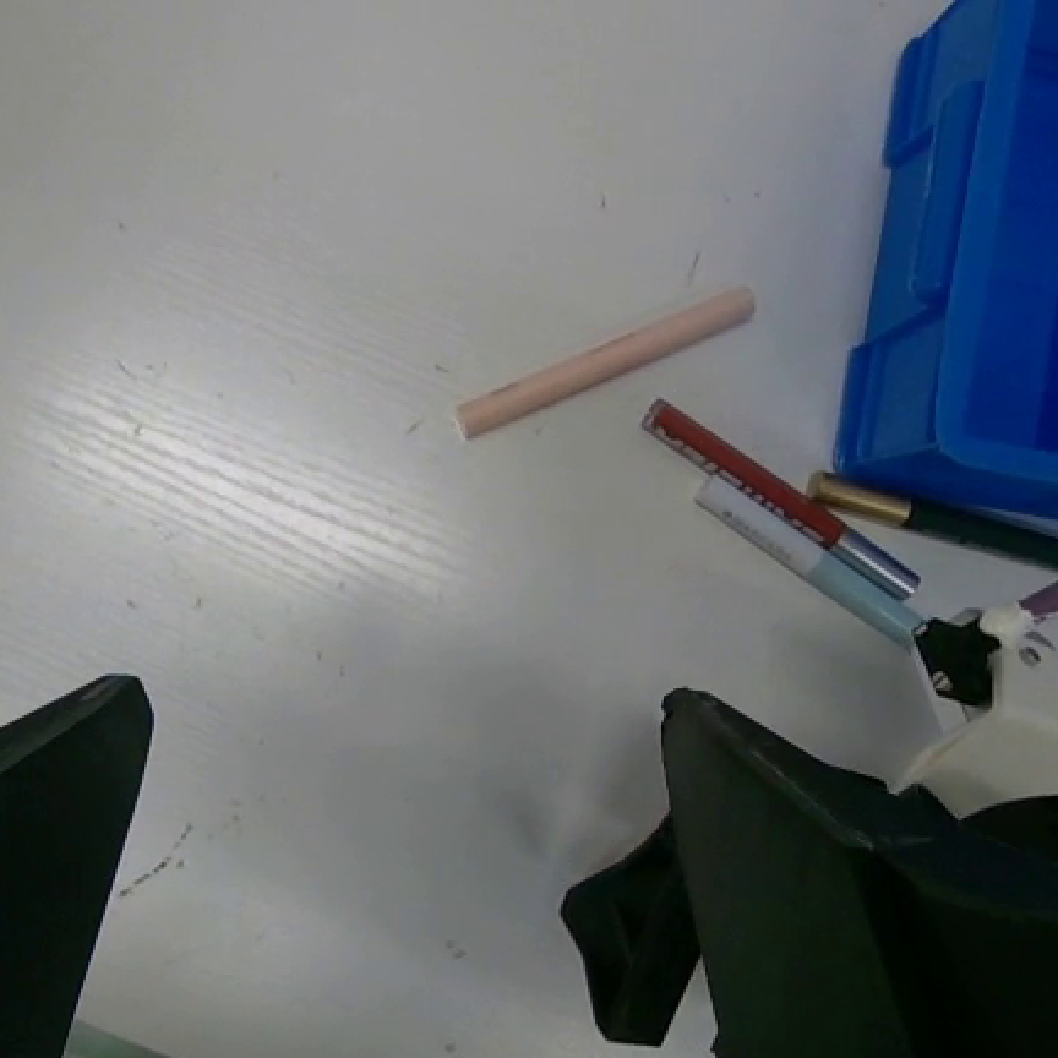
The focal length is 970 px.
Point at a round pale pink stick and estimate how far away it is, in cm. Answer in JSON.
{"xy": [723, 312], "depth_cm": 39.2}
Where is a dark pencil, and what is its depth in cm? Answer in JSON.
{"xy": [936, 520], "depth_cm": 39.1}
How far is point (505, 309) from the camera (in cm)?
38.9
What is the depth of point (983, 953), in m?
0.06
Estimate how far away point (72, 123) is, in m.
0.38
